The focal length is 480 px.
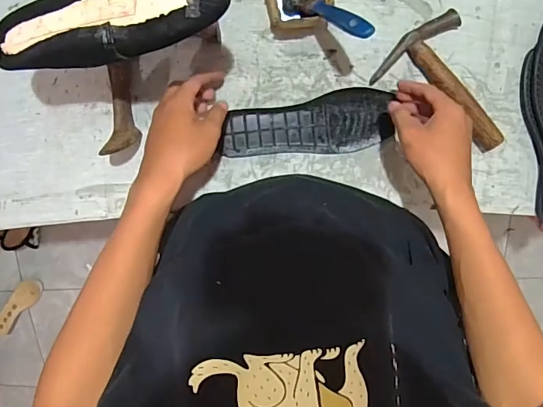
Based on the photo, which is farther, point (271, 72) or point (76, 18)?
point (271, 72)

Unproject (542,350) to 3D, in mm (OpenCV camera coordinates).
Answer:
(242, 122, 358)

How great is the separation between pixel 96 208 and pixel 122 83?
0.168 m

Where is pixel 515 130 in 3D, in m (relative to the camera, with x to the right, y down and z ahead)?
(0.325, -0.111, 0.585)

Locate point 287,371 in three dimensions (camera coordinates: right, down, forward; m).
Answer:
(0.009, 0.097, 0.264)

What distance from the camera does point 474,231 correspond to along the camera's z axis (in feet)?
1.400

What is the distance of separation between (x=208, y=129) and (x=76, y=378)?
0.865ft

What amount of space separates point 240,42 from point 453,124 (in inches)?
10.67

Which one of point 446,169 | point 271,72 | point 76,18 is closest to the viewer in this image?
point 76,18

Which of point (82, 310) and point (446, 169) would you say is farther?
point (446, 169)

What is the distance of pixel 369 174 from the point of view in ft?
1.971

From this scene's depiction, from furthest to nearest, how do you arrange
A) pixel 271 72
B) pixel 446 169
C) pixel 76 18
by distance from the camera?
pixel 271 72 > pixel 446 169 > pixel 76 18

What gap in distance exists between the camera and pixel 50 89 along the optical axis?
1.884ft

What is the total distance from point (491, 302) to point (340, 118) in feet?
0.979

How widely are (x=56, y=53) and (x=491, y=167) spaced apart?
539 millimetres

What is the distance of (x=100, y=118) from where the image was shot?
0.590 m

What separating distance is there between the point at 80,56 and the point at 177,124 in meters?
0.119

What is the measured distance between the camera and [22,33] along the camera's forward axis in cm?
39.7

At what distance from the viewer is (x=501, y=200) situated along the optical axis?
0.610 m

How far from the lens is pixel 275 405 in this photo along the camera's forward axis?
238 millimetres

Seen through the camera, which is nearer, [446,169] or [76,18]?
[76,18]

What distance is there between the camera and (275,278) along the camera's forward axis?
0.333 metres

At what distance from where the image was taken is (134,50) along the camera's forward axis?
0.381m
